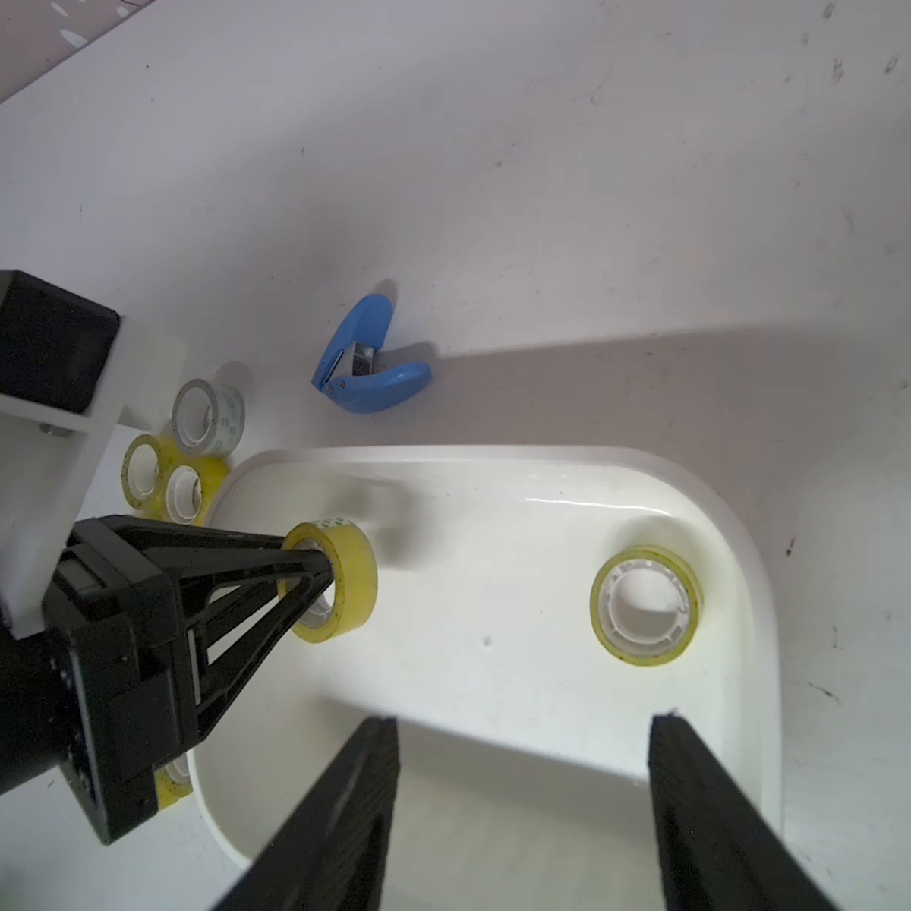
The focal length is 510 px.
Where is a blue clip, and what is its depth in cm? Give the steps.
Position in the image: (361, 390)
Endpoints: (341, 324), (389, 407)
Apparent span = √((389 - 341)² + (407 - 324)²) = 96 px
Physical span ≈ 4.8 cm
Depth = focal length × physical span / apparent span = 510 × 4.8 / 96 = 25.5 cm
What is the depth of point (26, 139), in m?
0.490
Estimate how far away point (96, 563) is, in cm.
15.2
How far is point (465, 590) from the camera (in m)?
0.253
